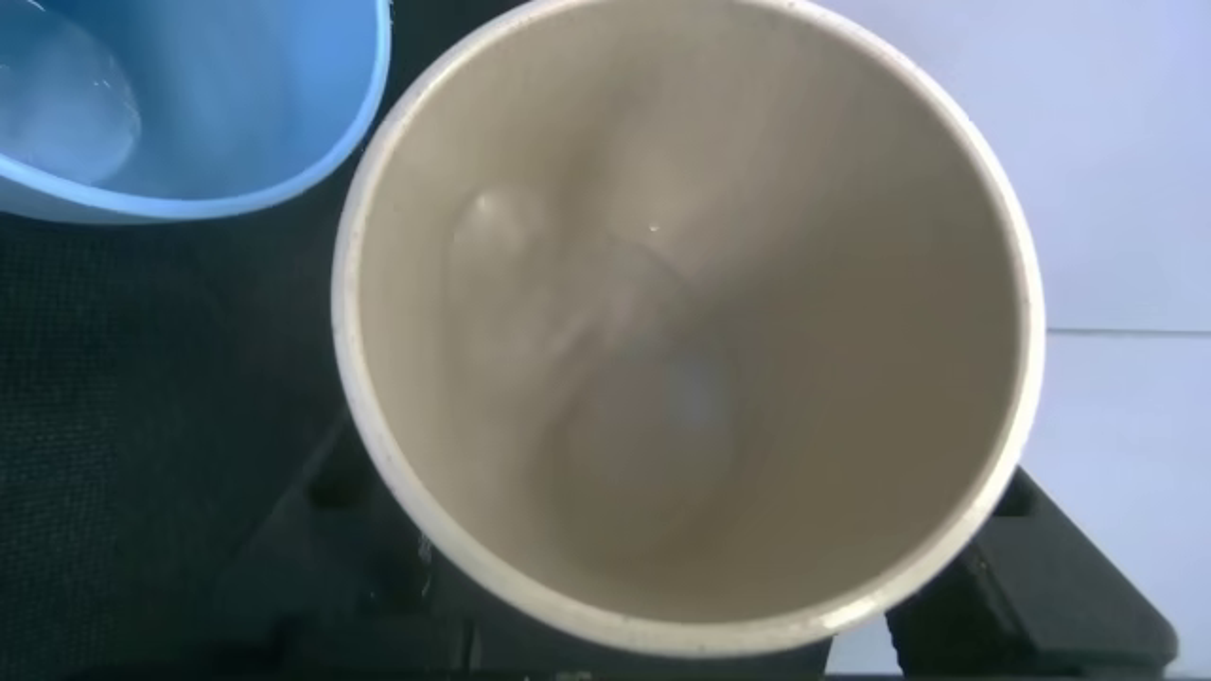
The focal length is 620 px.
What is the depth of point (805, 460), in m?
0.103
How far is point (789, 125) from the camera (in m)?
0.095
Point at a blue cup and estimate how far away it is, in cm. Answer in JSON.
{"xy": [192, 104], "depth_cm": 16.7}
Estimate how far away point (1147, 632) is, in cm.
6.4
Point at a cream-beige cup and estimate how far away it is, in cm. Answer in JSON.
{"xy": [687, 292], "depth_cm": 13.1}
